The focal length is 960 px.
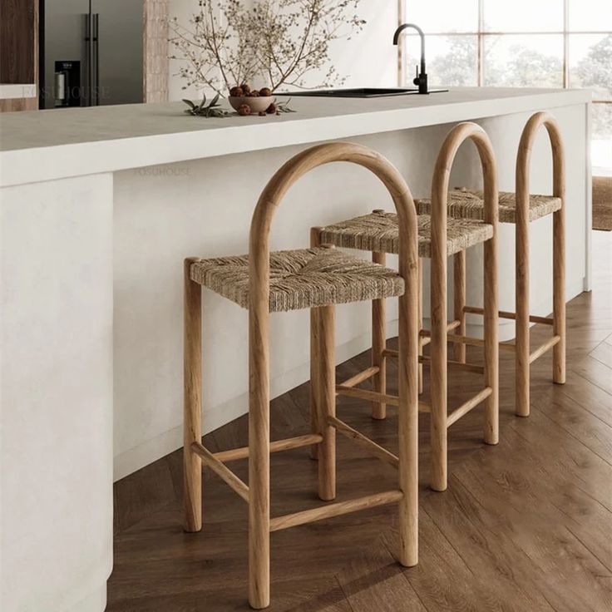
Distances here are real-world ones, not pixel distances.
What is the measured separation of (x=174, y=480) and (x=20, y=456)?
39.0 inches

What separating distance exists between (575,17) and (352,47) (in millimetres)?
1994

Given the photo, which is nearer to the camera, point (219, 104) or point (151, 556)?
point (151, 556)

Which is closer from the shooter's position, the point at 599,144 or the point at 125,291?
the point at 125,291

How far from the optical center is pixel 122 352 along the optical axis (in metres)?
2.69

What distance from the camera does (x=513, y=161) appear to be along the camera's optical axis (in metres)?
4.15

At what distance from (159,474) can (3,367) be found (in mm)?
1116

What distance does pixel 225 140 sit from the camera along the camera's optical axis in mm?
2352

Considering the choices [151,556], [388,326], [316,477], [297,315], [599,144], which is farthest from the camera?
[599,144]

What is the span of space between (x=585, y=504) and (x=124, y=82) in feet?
14.5

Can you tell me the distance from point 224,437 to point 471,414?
34.7 inches

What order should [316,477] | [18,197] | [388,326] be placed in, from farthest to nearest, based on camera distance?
[388,326], [316,477], [18,197]

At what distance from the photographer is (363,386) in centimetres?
362

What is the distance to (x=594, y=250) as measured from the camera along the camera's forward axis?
21.1 feet

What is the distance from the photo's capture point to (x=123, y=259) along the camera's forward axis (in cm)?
264

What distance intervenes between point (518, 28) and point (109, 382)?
764 centimetres

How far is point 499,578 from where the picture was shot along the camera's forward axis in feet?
7.34

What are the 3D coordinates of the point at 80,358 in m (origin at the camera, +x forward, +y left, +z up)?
(1.94, 0.46, -0.11)

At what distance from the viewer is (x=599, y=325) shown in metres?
4.54

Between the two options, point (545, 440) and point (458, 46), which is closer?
point (545, 440)

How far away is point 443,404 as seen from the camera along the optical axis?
2.73m

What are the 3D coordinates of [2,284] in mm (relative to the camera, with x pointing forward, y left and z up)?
(1744, 551, 39)

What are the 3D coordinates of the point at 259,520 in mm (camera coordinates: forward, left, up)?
(2072, 100, -464)
